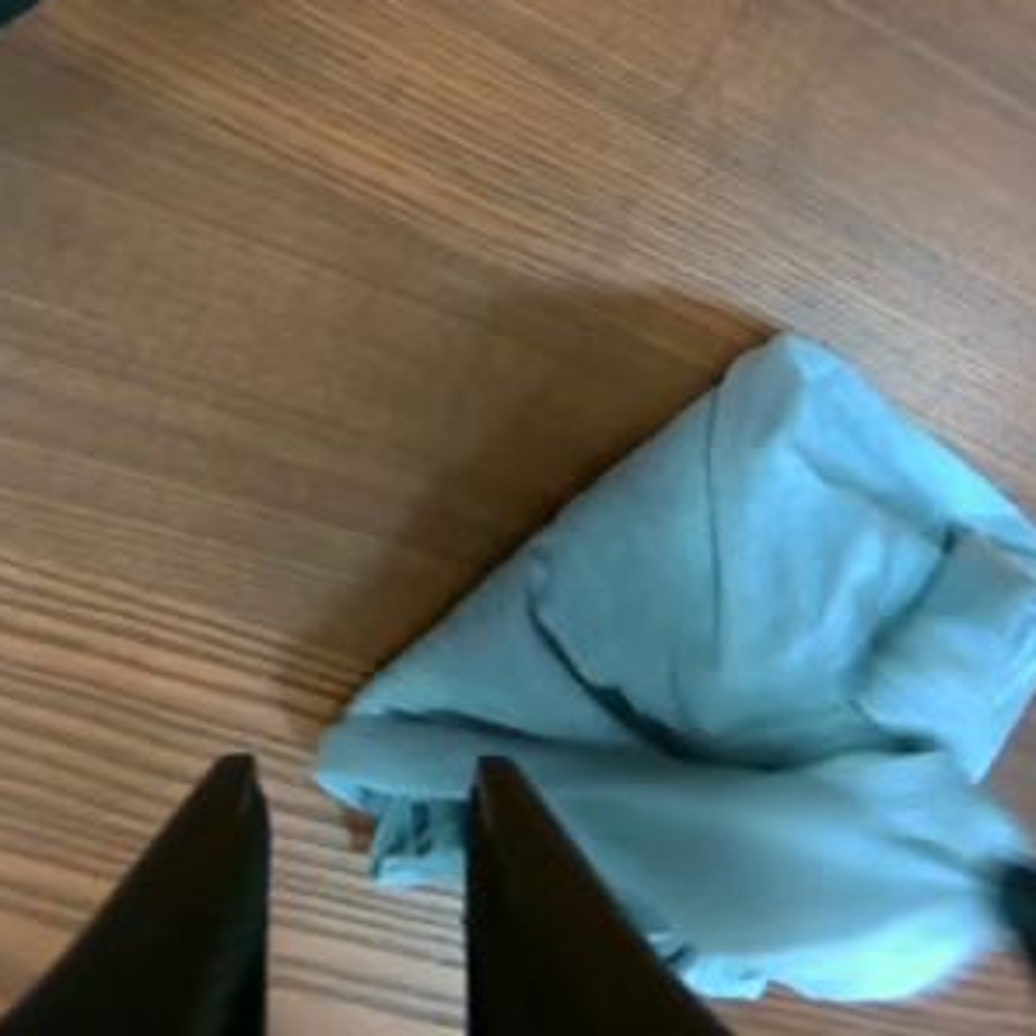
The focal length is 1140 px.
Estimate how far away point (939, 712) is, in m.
0.341
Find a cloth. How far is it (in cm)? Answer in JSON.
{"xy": [750, 652], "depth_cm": 30.8}
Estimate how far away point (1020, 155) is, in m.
0.341
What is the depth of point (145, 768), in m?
0.324
